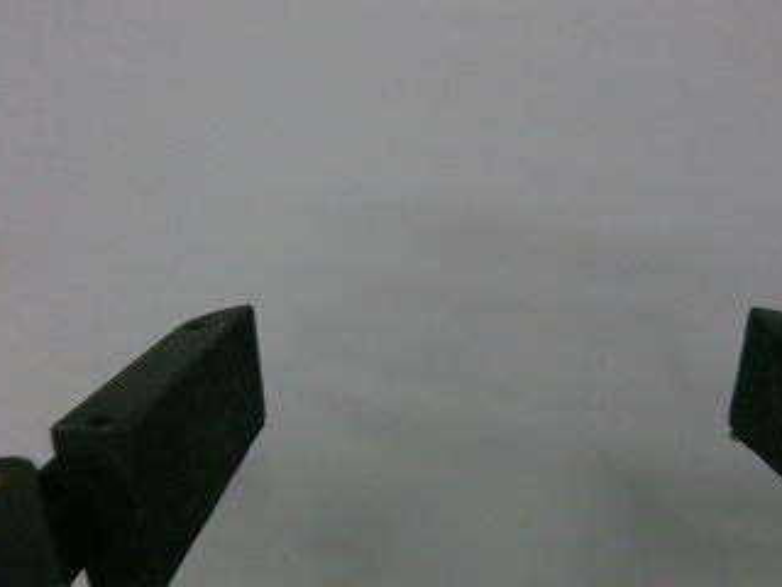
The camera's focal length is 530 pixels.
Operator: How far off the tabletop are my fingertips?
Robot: Around 20 mm.
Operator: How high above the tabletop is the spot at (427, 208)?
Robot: Around 0 mm.
